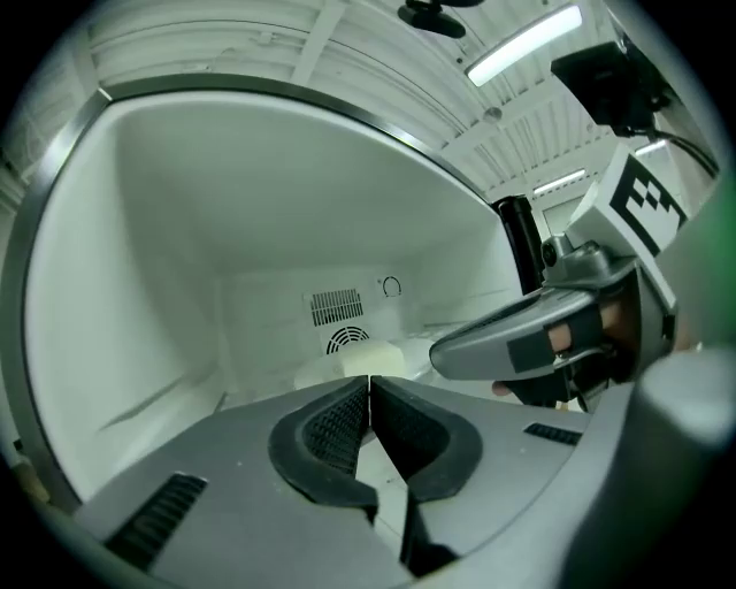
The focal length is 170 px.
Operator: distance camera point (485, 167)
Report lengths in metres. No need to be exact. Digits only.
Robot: 3.74
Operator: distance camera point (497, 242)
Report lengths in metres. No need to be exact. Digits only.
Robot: 0.36
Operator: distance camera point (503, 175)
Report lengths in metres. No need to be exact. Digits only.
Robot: 4.05
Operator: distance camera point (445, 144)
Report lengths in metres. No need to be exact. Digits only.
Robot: 2.97
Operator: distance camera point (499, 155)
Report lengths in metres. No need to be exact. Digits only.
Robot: 3.23
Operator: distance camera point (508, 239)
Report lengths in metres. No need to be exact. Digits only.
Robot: 0.35
